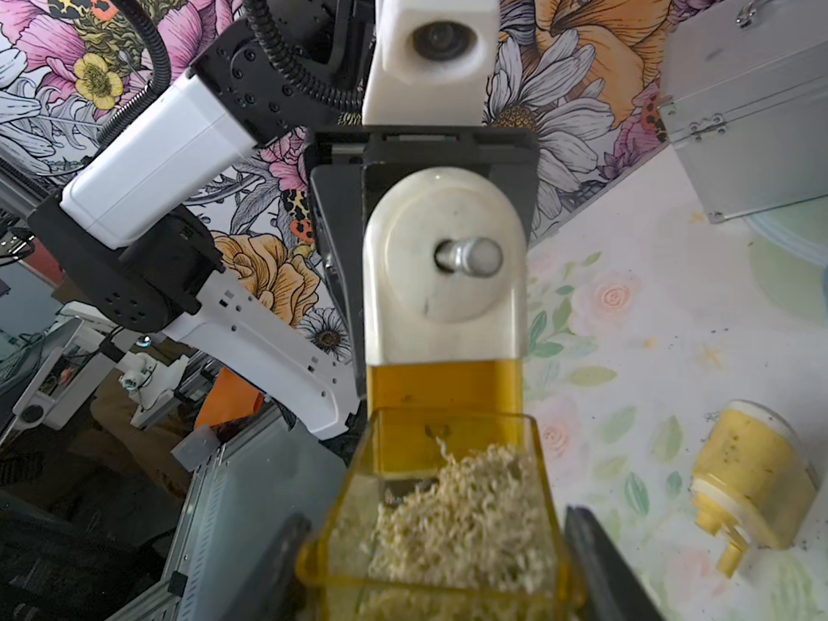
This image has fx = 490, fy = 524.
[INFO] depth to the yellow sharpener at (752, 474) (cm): 31.8
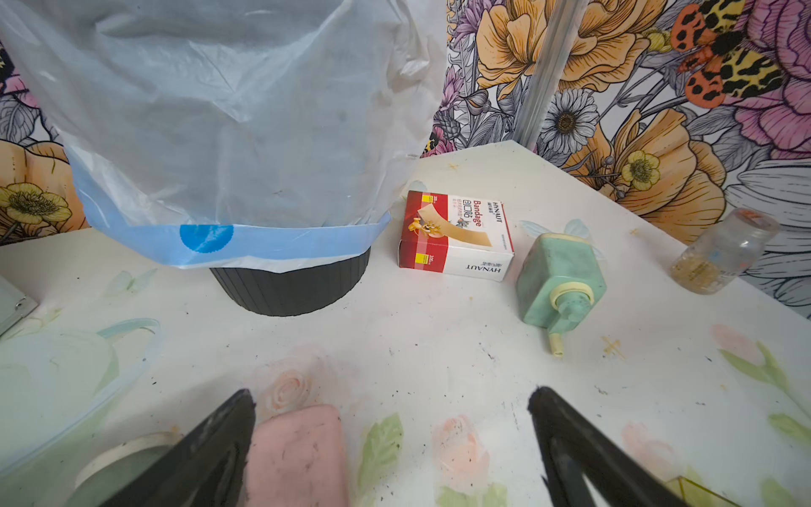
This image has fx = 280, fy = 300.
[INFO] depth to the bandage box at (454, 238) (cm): 34.4
